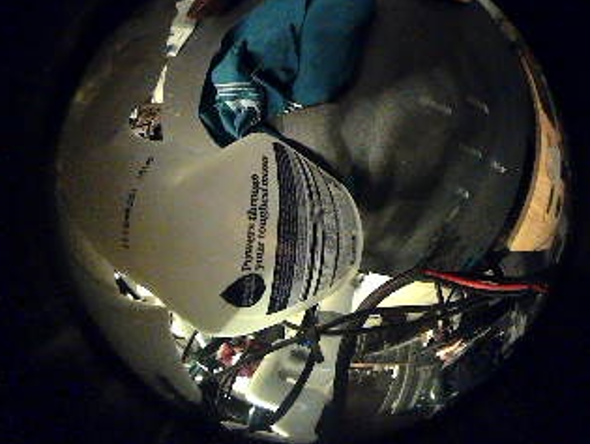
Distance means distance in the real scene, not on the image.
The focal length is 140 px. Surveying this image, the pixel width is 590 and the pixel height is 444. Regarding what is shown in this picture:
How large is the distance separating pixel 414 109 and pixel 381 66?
7.4 centimetres

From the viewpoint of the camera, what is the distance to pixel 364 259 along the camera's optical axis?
0.27 m

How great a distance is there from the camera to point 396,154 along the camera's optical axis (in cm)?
14.4

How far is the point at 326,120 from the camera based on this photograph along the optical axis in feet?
0.53

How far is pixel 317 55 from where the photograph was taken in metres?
0.09

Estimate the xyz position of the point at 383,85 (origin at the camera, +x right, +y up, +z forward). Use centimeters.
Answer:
(10.9, 16.6, 9.9)

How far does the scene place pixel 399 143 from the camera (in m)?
0.13

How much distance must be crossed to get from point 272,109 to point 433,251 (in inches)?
14.96

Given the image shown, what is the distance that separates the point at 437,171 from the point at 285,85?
0.826 feet

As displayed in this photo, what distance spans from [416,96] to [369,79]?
67 mm

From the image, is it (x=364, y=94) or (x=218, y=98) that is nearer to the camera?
(x=364, y=94)

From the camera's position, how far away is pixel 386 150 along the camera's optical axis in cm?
14.7

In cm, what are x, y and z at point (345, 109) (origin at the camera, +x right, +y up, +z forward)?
(6.6, 14.7, 14.1)

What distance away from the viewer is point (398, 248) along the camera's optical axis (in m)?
0.22

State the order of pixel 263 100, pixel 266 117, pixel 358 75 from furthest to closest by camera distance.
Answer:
pixel 266 117 > pixel 263 100 > pixel 358 75

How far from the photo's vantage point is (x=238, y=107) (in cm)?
16.0

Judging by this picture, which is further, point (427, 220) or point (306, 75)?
point (427, 220)

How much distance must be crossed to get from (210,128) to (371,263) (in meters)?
0.38

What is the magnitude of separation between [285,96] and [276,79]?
3.0 cm

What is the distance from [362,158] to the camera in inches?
6.63

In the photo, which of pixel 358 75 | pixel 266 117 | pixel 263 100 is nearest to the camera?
pixel 358 75

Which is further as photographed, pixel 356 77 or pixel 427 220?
pixel 427 220

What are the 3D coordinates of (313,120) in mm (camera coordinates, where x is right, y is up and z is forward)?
(24, 144, 168)
